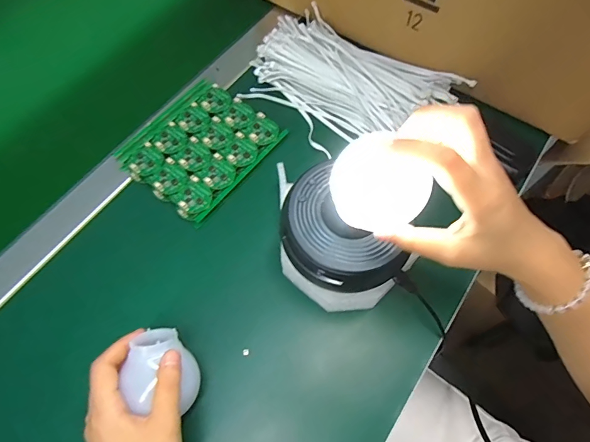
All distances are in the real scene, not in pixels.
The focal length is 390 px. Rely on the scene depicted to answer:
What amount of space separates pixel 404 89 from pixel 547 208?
20.52 inches

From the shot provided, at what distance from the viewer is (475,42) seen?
415 millimetres

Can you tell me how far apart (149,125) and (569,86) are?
44.9 cm

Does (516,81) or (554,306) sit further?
(516,81)

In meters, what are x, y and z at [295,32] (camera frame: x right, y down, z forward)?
(0.001, -0.222, 0.468)

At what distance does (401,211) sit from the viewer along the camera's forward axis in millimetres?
263

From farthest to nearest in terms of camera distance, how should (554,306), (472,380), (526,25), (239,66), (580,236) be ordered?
(472,380) → (580,236) → (239,66) → (526,25) → (554,306)

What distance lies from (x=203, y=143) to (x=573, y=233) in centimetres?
72.9

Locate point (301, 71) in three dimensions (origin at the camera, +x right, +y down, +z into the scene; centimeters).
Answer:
(0.8, -17.4, 46.1)

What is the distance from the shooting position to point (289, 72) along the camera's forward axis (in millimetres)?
464

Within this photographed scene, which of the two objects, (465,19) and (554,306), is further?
(465,19)

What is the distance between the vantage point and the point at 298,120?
0.46m

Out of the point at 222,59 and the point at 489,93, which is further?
the point at 222,59

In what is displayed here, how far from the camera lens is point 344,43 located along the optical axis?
0.47 meters

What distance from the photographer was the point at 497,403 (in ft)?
2.73

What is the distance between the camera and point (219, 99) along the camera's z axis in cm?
45.5

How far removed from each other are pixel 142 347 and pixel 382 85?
357mm

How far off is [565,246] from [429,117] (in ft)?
0.47

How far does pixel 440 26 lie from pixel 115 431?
0.47 meters

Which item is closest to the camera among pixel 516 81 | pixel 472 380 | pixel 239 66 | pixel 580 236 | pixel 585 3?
pixel 585 3

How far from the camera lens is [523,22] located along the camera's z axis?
1.233ft

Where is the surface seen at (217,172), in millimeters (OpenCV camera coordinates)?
(-81, -51, 414)

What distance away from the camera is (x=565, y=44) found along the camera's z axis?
371 mm
